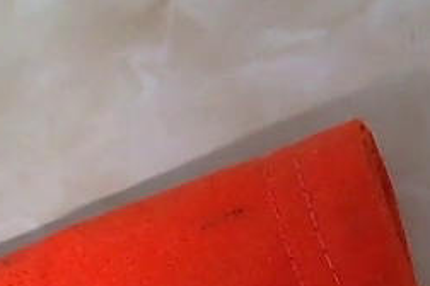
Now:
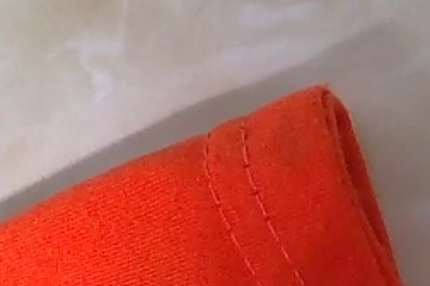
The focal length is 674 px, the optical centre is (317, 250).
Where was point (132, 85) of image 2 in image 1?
[174, 87]
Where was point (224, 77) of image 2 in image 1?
[249, 83]
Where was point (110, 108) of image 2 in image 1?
[155, 104]
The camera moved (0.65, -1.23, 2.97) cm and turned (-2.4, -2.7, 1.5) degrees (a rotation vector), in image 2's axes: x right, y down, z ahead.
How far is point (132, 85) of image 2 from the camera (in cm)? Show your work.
In image 1: (174, 87)
Lens distortion: small
Corrected for the turn = (174, 87) rotated by (2.4, 2.7, -1.5) degrees = (201, 62)
Parallax in x = 201 − 132 = 69 px
Pixels from centre = 201 − 317 = -116 px
Depth = (focal length × move right − pixels from centre × move ahead) / parallax = (674 × 0.65 − (-116) × 2.97) / 69 = (438.1 − (-344.52)) / 69 = 782.62 / 69 = 11.3 cm
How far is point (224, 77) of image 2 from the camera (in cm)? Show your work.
In image 1: (249, 83)
Lens distortion: small
Corrected for the turn = (249, 83) rotated by (2.4, 2.7, -1.5) degrees = (276, 55)
Parallax in x = 276 − 224 = 52 px
Pixels from centre = 276 − 317 = -41 px
Depth = (focal length × move right − pixels from centre × move ahead) / parallax = (674 × 0.65 − (-41) × 2.97) / 52 = (438.1 − (-121.77)) / 52 = 559.87 / 52 = 10.8 cm
